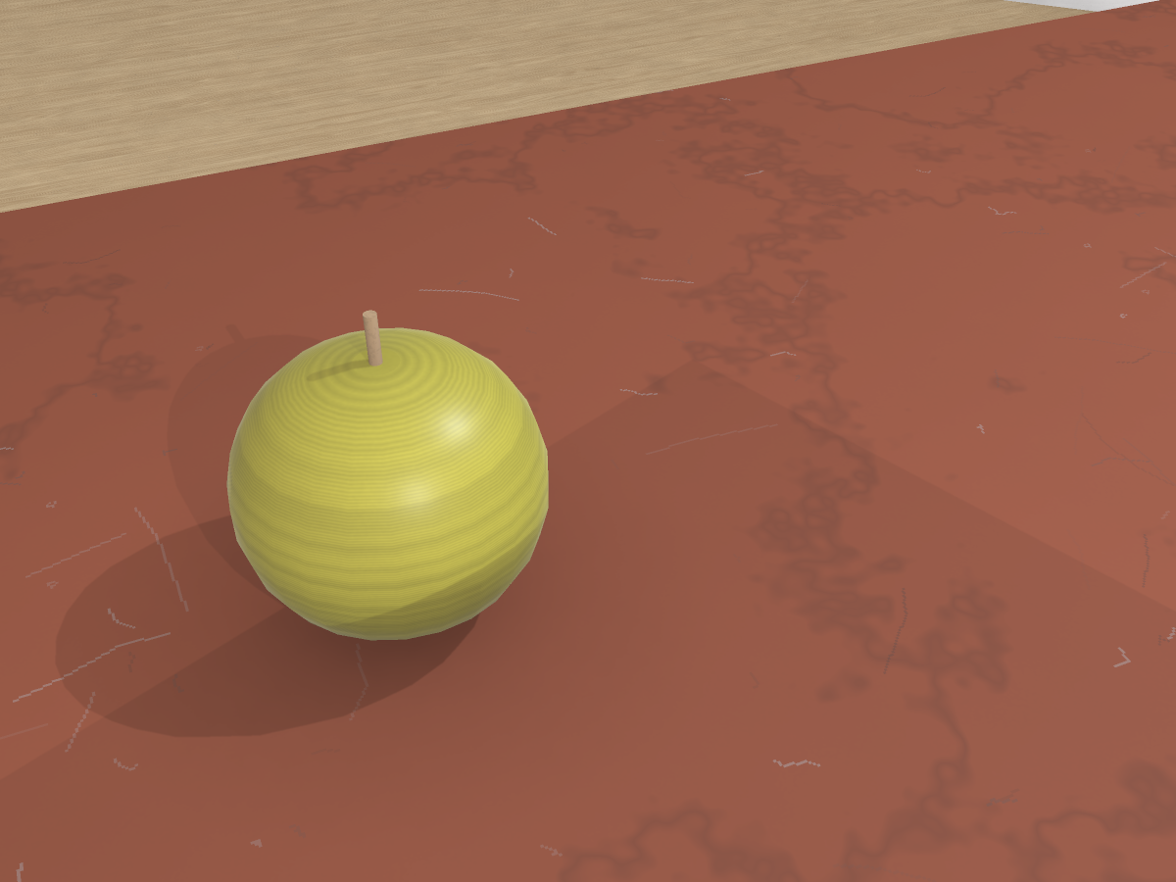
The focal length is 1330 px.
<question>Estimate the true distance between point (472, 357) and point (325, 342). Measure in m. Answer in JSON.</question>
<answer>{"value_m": 0.028}</answer>
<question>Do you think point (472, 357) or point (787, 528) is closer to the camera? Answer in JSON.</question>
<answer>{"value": "point (472, 357)"}</answer>
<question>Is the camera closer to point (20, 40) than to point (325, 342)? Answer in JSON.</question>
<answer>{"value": false}</answer>
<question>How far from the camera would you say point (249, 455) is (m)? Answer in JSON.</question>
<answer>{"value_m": 0.236}</answer>
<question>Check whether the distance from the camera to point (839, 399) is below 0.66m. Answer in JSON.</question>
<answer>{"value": true}</answer>
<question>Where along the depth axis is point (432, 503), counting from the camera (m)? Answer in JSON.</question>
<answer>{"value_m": 0.227}</answer>
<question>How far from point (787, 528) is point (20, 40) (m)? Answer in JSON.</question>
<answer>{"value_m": 3.011}</answer>
